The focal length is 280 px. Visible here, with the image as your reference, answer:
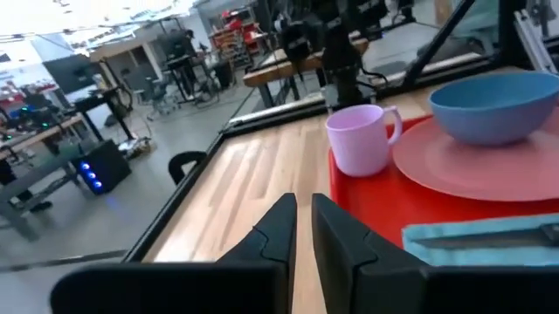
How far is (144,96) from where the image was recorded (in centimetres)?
484.4

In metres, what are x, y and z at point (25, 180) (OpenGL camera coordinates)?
(-2.445, -0.209, -2.675)

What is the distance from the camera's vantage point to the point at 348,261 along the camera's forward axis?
0.224 feet

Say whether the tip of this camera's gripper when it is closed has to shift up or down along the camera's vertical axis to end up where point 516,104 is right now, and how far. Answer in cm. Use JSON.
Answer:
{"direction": "up", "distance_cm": 8.4}

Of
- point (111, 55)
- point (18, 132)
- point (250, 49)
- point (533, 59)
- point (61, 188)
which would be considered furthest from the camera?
point (250, 49)

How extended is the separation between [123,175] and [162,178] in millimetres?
673

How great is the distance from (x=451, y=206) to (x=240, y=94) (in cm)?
505.1

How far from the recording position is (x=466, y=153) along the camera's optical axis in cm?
40.0

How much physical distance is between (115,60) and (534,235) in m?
5.424

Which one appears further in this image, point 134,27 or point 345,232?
point 134,27

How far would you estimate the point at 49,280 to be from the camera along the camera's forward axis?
1.993 m

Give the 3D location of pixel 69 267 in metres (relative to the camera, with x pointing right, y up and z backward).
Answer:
(-1.547, -0.791, -2.042)

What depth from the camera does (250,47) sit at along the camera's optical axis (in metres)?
5.246

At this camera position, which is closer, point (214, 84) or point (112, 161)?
point (112, 161)

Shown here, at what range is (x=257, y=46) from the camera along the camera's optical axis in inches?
206.74

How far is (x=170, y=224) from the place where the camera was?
0.502 m

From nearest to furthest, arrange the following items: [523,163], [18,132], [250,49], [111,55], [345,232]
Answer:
1. [345,232]
2. [523,163]
3. [18,132]
4. [111,55]
5. [250,49]

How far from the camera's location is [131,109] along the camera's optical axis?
4804mm

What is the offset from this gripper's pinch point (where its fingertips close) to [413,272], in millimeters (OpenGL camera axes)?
(10, 2, 66)

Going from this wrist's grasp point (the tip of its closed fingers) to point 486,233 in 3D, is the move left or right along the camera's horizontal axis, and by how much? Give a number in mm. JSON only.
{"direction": "right", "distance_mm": 193}

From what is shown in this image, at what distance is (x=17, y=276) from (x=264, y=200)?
107.81 inches

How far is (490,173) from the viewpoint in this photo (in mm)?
351

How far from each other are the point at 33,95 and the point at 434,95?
15.048 feet

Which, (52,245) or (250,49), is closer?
(52,245)

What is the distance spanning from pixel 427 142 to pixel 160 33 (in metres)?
5.274

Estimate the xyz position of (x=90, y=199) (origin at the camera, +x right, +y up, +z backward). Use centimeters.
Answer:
(-211.1, -44.4, -309.9)

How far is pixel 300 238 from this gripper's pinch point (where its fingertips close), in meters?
0.271
